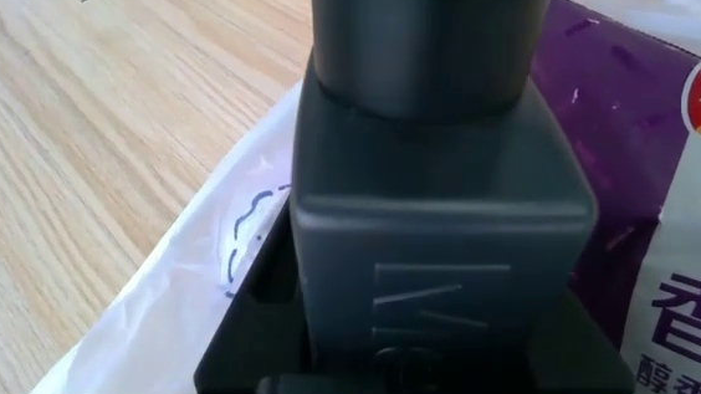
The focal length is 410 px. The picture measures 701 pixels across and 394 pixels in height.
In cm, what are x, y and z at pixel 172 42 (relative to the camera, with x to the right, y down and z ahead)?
(-13.0, -11.3, 30.1)

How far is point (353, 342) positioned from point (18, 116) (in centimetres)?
30.4

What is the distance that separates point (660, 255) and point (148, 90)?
290 mm

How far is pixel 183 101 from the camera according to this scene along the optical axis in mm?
269

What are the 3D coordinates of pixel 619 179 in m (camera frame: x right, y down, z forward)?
(0.067, -0.004, 0.100)

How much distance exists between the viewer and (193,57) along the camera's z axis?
11.47 inches

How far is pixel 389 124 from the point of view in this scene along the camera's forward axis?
0.200 ft

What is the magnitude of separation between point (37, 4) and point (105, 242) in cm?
24.5

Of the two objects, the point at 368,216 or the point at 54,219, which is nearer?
the point at 368,216

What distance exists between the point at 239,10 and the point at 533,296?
0.325 metres

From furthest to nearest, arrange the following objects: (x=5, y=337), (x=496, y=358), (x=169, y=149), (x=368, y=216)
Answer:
(x=169, y=149)
(x=5, y=337)
(x=496, y=358)
(x=368, y=216)

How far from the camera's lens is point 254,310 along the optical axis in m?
0.077

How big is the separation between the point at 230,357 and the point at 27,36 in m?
0.360

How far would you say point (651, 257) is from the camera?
0.292ft

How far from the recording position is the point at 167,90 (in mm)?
276

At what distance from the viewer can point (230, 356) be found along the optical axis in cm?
6.9

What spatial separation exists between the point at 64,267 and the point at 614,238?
9.47 inches

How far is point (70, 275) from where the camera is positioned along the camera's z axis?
209 millimetres

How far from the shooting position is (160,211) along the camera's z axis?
226 mm

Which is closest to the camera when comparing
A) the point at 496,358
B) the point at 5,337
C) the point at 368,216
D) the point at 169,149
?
the point at 368,216

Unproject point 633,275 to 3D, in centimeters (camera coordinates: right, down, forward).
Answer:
(6.5, 1.8, 9.2)

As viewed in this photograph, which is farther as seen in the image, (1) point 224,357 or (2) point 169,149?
(2) point 169,149
